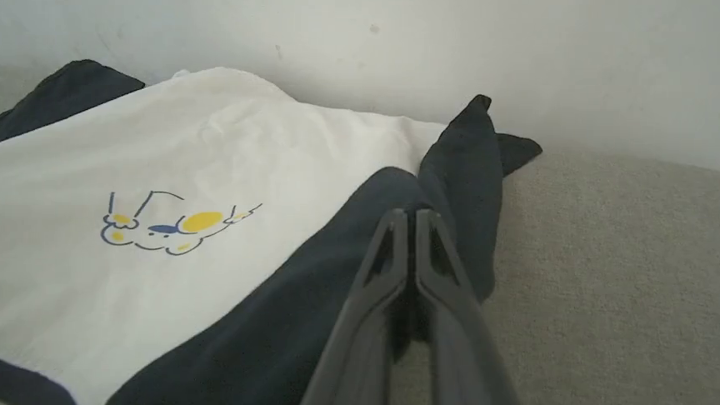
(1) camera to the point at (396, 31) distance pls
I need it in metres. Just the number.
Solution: 0.448
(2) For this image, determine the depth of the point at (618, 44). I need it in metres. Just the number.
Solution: 0.382
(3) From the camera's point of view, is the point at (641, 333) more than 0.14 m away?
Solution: Yes.
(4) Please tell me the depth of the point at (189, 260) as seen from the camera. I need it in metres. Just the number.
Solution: 0.257
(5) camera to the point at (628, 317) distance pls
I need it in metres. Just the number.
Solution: 0.247
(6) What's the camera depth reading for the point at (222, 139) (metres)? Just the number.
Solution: 0.341
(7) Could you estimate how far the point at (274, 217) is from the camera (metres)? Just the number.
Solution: 0.274
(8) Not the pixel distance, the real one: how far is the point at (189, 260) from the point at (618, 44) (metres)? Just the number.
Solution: 0.433
